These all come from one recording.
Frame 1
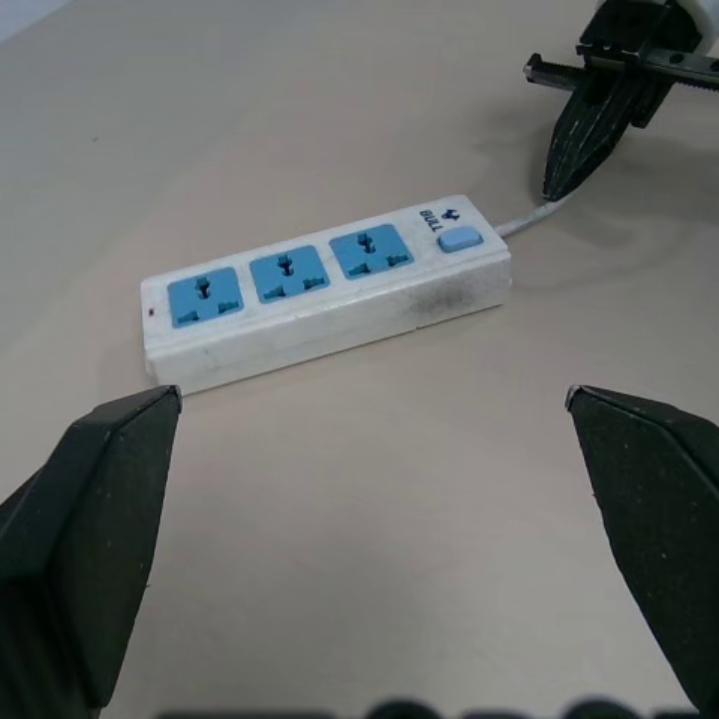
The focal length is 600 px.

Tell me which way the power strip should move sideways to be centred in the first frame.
right

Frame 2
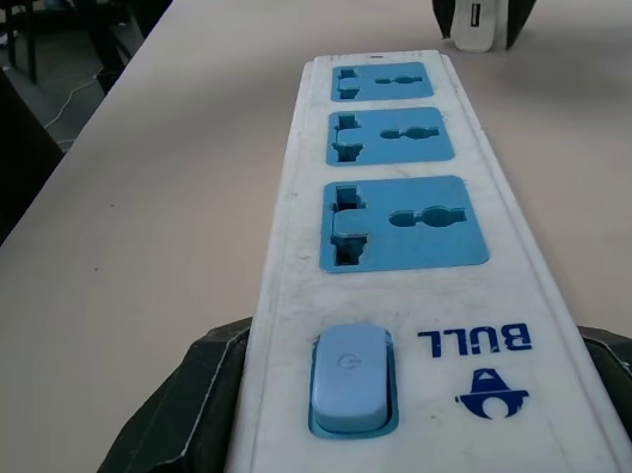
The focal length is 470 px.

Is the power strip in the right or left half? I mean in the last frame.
right

